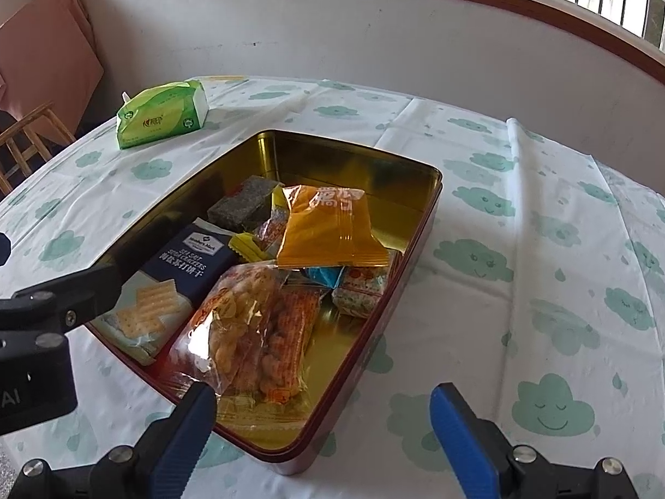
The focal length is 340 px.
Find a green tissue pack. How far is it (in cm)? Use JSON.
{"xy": [161, 114], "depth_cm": 38.6}
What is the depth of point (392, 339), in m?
0.205
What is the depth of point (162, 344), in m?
0.178
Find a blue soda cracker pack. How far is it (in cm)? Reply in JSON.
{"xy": [175, 276], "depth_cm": 20.2}
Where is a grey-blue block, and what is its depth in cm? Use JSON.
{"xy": [244, 205], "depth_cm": 24.9}
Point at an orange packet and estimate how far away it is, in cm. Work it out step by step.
Location: (328, 233)
Endpoints: (332, 186), (332, 267)
Apparent size = 267 - 186 = 81 px
Physical size ≈ 5.0 cm
Distance from the camera = focal length × physical size / apparent size = 340 × 5.0 / 81 = 21.0 cm
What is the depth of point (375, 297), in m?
0.194
